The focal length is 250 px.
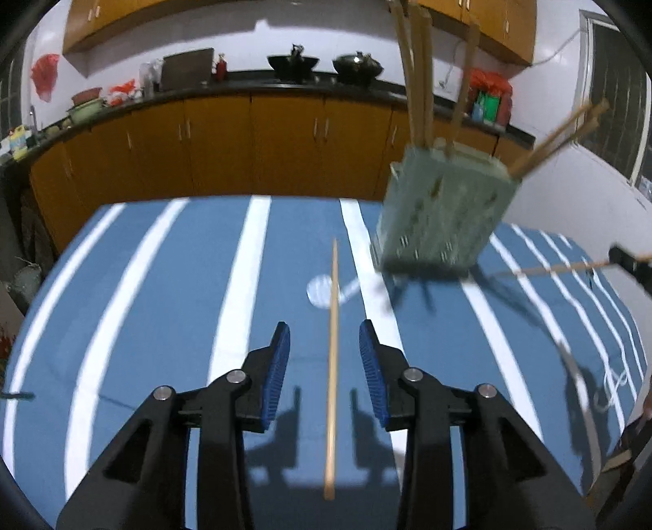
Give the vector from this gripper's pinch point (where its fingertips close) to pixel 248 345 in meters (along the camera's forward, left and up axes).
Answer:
(0.060, 0.062, -0.031)

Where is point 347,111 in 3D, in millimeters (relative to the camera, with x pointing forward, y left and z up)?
(1151, -116, 810)

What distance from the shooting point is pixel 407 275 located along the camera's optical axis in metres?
0.274

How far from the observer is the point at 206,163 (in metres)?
1.250

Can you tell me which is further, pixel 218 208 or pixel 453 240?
pixel 218 208

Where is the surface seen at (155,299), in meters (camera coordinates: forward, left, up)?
(0.205, 0.167, -0.034)

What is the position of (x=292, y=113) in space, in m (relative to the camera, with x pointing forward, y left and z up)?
(1.134, 0.169, 0.782)

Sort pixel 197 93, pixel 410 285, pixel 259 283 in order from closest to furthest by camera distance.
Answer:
pixel 259 283 < pixel 410 285 < pixel 197 93

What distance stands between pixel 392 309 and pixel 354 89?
1.344 metres

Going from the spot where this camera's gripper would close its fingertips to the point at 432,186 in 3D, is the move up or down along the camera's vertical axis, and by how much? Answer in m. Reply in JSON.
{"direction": "up", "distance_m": 0.103}

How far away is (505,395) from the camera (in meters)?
0.167

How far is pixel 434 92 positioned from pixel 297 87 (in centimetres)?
120.6

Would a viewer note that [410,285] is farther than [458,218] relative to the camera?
Yes

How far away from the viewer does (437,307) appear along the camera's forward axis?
0.804 feet

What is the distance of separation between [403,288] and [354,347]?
3.71 inches

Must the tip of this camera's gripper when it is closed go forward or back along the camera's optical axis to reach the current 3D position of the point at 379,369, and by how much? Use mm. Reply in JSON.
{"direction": "back", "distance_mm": 48}

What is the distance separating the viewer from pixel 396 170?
0.226 meters

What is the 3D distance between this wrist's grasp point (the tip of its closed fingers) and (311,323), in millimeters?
87

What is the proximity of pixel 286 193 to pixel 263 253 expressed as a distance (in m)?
1.269

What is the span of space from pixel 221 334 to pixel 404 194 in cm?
19.9

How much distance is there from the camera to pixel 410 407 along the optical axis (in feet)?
0.213

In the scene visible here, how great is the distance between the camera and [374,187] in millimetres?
1491

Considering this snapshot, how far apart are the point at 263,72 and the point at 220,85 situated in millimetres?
446

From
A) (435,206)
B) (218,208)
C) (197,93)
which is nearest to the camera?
(435,206)

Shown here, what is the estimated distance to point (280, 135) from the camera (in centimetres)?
120.9

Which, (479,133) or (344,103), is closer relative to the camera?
(344,103)

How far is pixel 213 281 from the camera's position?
235 mm
